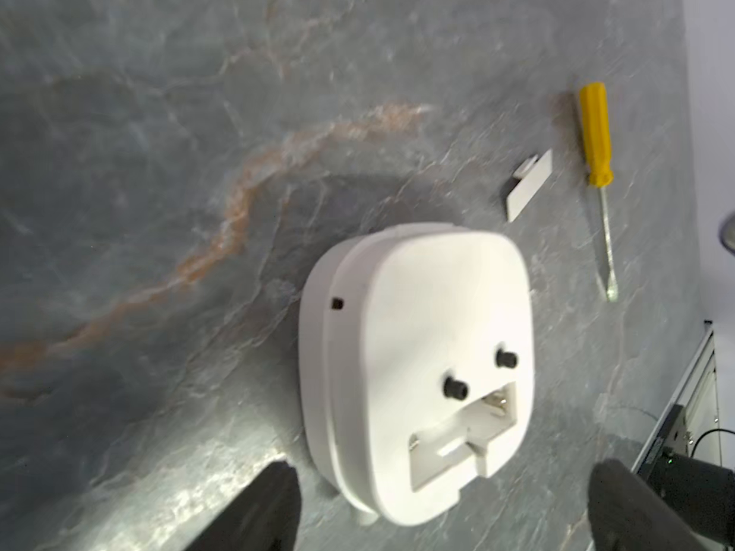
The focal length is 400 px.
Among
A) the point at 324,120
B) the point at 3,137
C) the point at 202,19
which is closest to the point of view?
the point at 3,137

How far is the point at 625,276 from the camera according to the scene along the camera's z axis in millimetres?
321

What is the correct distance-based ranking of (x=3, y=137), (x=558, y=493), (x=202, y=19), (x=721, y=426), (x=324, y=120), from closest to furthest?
1. (x=3, y=137)
2. (x=202, y=19)
3. (x=324, y=120)
4. (x=558, y=493)
5. (x=721, y=426)

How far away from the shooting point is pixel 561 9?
0.248 meters

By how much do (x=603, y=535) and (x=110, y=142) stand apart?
0.149m

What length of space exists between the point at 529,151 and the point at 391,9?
11.3 centimetres

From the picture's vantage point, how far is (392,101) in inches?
6.53

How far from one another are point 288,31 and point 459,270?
0.315 ft

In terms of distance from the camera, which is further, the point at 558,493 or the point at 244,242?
the point at 558,493

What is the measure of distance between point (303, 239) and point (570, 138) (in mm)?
213

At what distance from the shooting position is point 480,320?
0.142 metres

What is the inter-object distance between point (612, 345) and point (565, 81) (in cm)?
19.9

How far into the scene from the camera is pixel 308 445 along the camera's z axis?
5.66 inches

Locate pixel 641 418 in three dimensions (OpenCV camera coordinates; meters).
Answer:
(0.260, 0.128, 0.346)

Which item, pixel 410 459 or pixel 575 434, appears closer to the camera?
pixel 410 459

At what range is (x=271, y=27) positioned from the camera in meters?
0.136

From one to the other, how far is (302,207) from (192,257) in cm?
3.7

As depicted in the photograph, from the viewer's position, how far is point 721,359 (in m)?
0.540

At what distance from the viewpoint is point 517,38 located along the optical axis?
0.217 meters

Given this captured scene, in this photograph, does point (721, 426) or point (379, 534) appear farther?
point (721, 426)

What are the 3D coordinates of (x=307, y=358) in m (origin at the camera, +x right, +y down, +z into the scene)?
(-0.018, 0.025, 0.136)

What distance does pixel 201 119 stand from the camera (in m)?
0.126

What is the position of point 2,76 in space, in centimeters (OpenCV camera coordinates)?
(-8.0, -4.2, 10.3)
